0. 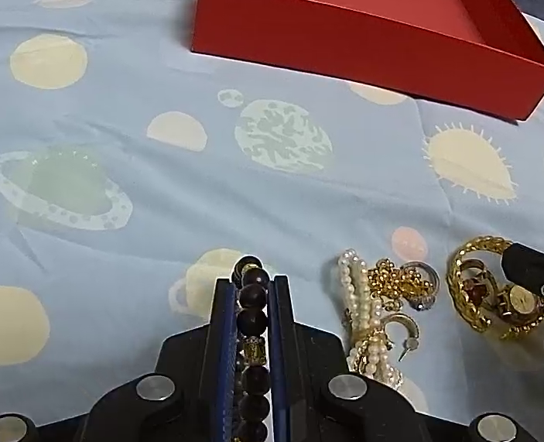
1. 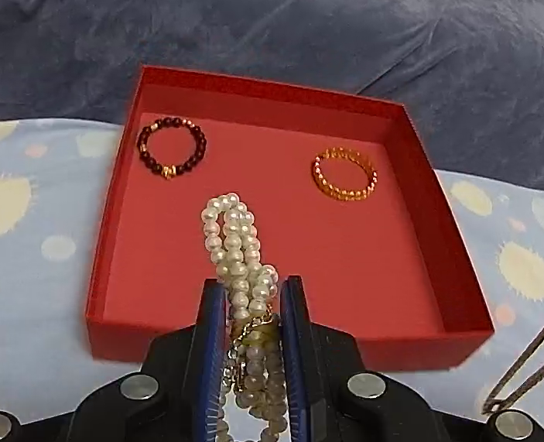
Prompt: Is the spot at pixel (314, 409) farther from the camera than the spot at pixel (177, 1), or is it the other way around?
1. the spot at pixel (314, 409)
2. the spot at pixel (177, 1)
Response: 2

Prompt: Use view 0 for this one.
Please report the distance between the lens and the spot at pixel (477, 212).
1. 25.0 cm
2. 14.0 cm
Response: 1

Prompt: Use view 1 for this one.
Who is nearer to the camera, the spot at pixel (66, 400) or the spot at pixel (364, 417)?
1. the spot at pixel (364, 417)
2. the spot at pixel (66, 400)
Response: 1

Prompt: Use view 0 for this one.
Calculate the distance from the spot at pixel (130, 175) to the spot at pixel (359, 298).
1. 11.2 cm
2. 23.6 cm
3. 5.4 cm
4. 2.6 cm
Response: 1

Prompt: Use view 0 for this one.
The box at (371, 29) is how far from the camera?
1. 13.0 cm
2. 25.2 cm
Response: 2

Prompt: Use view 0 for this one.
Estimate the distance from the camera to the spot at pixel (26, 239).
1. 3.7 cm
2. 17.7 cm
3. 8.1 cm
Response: 2

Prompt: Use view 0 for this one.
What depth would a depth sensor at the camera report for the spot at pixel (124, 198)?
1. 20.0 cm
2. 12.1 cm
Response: 1

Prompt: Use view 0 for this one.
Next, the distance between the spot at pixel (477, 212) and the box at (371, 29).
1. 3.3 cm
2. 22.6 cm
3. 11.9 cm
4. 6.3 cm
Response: 3

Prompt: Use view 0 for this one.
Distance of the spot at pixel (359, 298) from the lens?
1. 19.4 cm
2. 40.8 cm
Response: 1

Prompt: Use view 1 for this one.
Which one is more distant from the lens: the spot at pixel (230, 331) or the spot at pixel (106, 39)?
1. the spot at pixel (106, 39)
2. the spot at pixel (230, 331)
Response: 1

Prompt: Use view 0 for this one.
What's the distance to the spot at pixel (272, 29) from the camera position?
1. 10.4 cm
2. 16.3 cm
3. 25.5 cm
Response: 3

